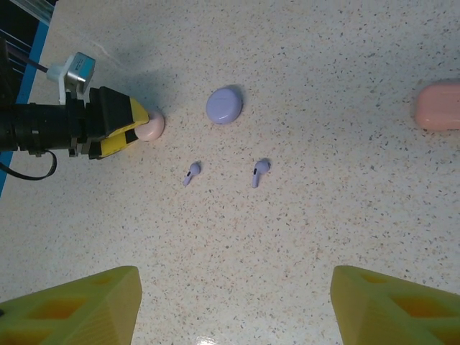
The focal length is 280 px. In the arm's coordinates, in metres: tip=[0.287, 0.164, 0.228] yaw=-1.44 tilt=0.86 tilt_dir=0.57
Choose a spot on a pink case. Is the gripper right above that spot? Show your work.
Pink case: pixel (438, 100)
Spot straight below the gripper: (330, 266)
Error right in the picture ≈ 0.112 m
Error up in the picture ≈ 0.142 m
Picture right, in the arm's axes = (cos(yaw), sin(yaw)) = (cos(-1.44), sin(-1.44)) = (0.130, -0.991)
Picture up, in the arm's axes = (-sin(yaw), cos(yaw)) = (0.991, 0.130)
Move = error right × picture right + error up × picture up = 0.112 × (0.130, -0.991) + 0.142 × (0.991, 0.130) = (0.155, -0.093) m
New position = tip + move = (0.287, 0.164) + (0.155, -0.093) = (0.442, 0.071) m
Distance to move = √(0.155² + (-0.093)²) = 0.181 m
Lined up (within 0.02 m)? 0.181 ≥ 0.02, so no
